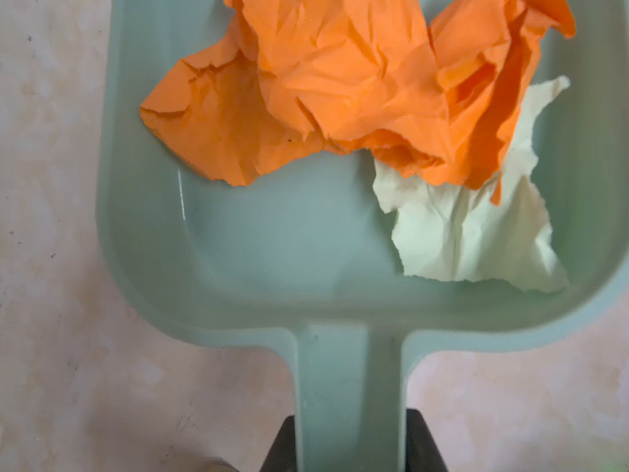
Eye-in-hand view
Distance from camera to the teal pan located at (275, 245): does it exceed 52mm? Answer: Yes.
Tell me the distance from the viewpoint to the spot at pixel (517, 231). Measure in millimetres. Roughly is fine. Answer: It's about 95mm away.
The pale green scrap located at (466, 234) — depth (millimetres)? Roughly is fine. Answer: Maybe 102mm.
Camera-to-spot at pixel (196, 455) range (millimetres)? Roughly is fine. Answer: Maybe 184mm.
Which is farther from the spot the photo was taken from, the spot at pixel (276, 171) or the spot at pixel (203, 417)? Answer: the spot at pixel (203, 417)
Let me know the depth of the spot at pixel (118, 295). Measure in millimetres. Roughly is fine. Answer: Approximately 175mm.
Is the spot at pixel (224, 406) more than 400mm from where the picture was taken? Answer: No.
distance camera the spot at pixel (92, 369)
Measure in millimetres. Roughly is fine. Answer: About 187mm from the camera.
